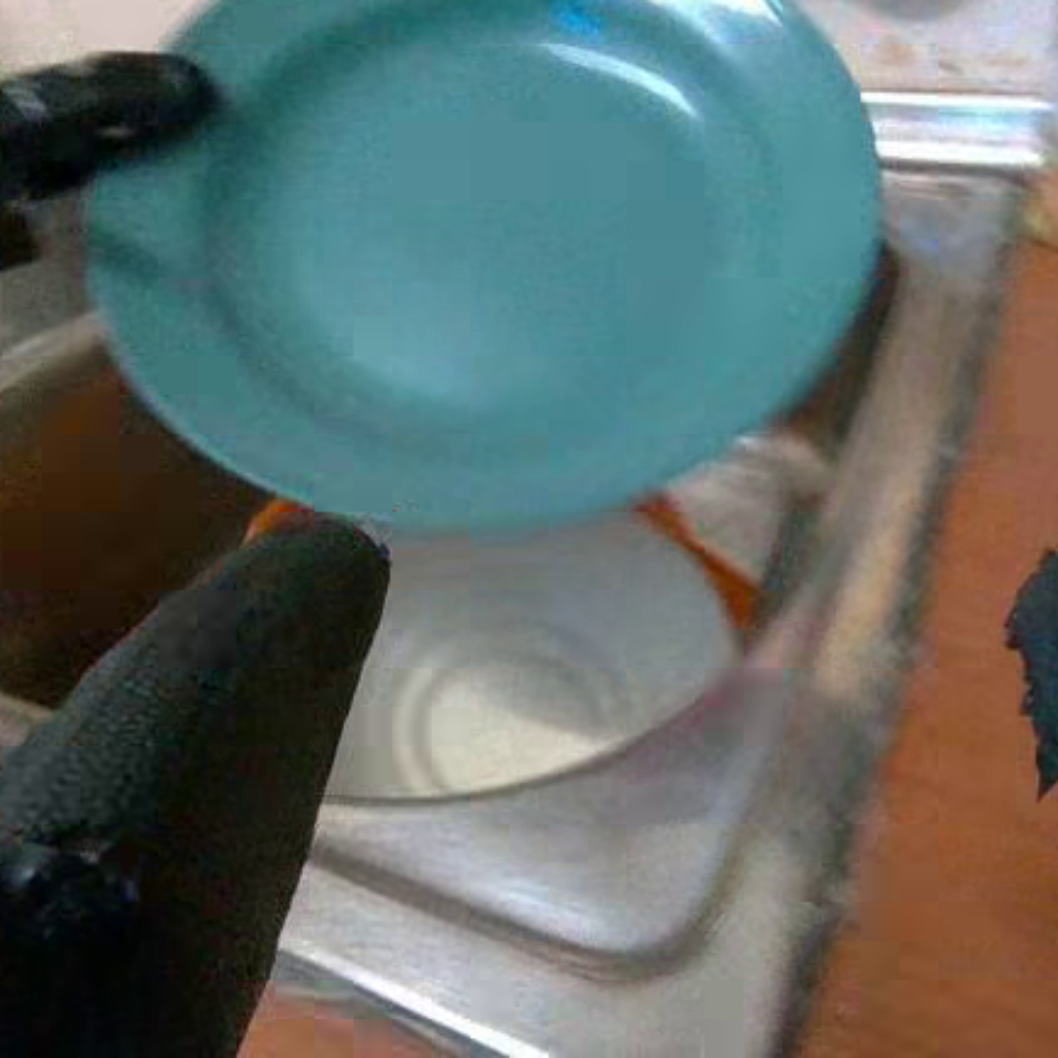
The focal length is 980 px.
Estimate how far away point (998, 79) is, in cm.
48.6
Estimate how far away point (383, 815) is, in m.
0.208
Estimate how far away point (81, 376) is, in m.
0.445
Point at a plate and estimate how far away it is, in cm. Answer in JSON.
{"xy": [496, 208], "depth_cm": 30.4}
